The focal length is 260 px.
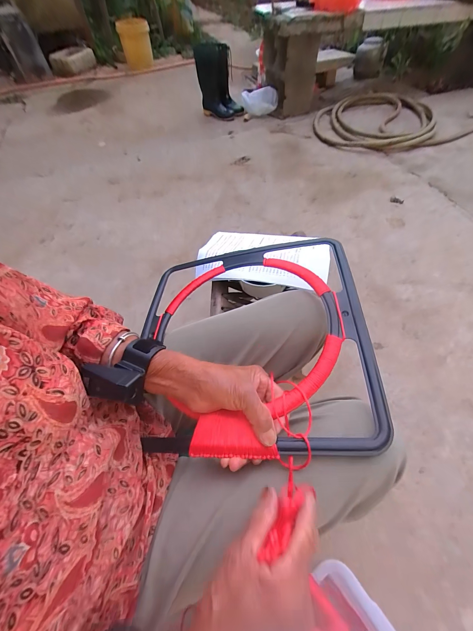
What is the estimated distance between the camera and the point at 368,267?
936 mm

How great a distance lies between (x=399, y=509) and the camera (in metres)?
0.577

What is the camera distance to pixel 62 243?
1.164 meters

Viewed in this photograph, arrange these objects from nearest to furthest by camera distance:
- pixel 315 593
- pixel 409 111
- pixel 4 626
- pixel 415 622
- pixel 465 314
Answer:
pixel 4 626, pixel 315 593, pixel 415 622, pixel 465 314, pixel 409 111

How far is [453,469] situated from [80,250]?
4.750ft

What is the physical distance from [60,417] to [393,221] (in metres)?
1.259

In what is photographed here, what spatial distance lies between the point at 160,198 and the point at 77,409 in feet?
3.914

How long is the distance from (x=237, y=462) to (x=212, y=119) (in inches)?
90.58

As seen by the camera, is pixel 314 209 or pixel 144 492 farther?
pixel 314 209

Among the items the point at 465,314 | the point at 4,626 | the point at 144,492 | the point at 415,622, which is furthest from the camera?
the point at 465,314

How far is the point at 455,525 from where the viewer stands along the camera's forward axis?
0.582m

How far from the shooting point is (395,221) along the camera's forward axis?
1.065 m

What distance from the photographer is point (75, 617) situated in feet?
0.677

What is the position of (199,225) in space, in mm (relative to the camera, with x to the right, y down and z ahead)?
(-156, -376, 1075)

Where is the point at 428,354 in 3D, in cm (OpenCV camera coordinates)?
(56.9, 11.4, 76.0)

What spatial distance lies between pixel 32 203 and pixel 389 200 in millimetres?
1789

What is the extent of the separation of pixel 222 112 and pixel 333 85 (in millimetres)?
1029

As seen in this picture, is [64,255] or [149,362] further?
[64,255]

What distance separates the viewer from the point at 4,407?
0.179 meters

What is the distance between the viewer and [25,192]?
4.771 ft

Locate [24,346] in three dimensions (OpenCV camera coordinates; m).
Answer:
(-0.180, 0.026, 0.217)

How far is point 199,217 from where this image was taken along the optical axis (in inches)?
43.70

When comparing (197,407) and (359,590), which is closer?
(197,407)
